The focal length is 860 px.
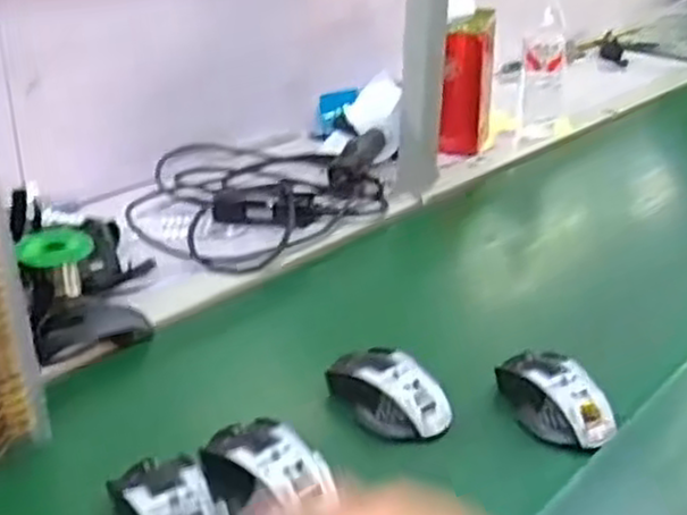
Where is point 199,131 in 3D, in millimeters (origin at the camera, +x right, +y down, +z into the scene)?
(-204, -180, 1223)

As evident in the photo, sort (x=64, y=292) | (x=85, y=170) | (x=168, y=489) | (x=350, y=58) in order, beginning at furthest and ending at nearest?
1. (x=350, y=58)
2. (x=85, y=170)
3. (x=64, y=292)
4. (x=168, y=489)

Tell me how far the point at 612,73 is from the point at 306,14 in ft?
3.176

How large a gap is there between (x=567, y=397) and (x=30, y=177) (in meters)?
0.678

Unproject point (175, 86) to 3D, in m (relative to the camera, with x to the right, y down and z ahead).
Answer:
(-0.227, -0.231, 1.166)

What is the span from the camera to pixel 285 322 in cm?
123.2

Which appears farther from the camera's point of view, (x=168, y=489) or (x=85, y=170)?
(x=85, y=170)

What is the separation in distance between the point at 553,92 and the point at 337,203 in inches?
19.58

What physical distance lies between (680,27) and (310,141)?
1.350 meters

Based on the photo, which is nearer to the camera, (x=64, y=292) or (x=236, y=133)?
(x=64, y=292)

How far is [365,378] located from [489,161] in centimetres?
66.2

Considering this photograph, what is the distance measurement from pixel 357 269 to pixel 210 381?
0.885ft

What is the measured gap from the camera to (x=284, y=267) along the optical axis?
3.184ft

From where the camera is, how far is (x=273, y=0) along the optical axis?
123.2 centimetres

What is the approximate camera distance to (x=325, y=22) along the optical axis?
1.328 metres

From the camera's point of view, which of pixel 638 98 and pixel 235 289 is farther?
pixel 638 98

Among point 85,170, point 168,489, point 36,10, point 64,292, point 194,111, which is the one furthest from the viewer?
point 194,111

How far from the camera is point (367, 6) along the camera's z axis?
4.517 ft

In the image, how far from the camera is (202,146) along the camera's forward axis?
1236mm

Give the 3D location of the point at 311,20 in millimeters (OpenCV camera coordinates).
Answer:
(-48, -361, 1305)

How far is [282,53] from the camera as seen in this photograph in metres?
1.287

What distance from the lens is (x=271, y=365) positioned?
123.5 centimetres

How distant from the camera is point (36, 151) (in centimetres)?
103.6
